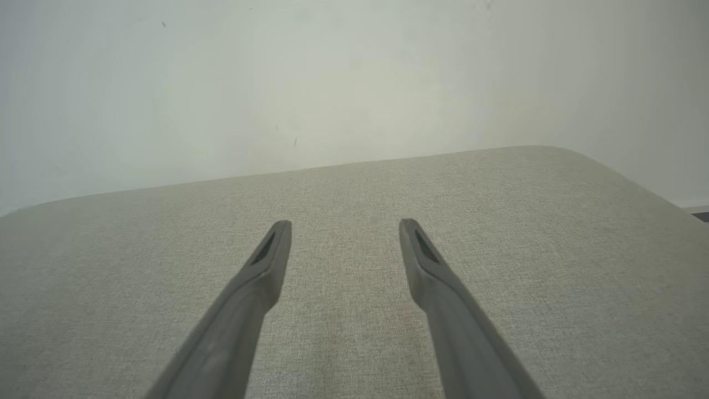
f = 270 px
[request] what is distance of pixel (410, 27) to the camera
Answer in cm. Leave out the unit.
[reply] 49.5
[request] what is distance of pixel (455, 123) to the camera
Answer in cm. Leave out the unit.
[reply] 58.8
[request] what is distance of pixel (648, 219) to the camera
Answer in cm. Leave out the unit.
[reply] 25.8
